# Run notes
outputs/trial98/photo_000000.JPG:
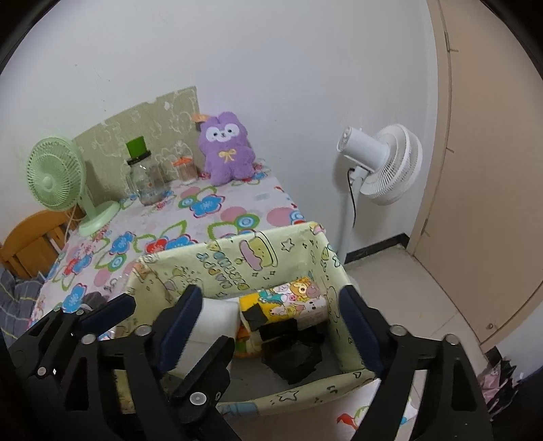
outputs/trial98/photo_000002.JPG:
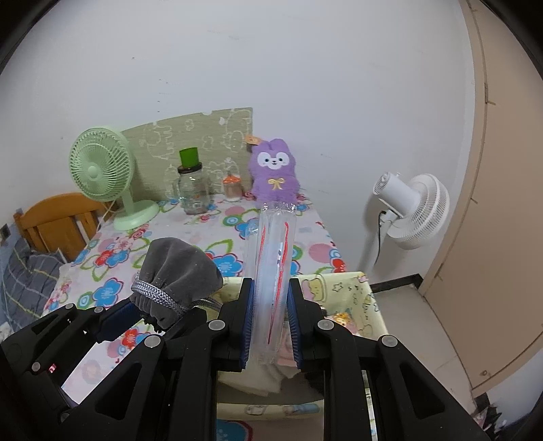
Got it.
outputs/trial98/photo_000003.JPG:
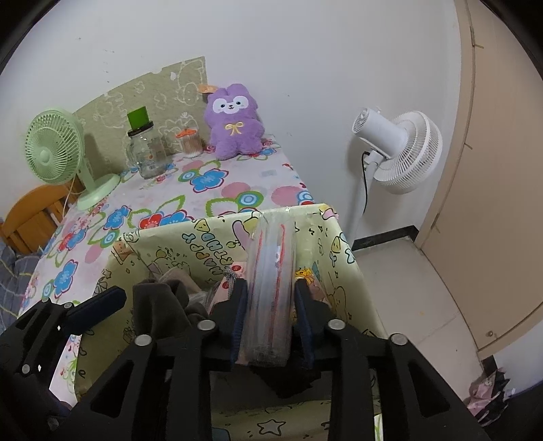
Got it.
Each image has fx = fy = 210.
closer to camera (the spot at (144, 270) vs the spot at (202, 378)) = spot at (202, 378)
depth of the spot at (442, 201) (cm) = 81
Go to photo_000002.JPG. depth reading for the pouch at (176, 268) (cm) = 11
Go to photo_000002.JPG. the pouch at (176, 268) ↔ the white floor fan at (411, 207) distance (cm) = 70
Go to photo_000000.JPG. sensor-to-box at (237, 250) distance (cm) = 20
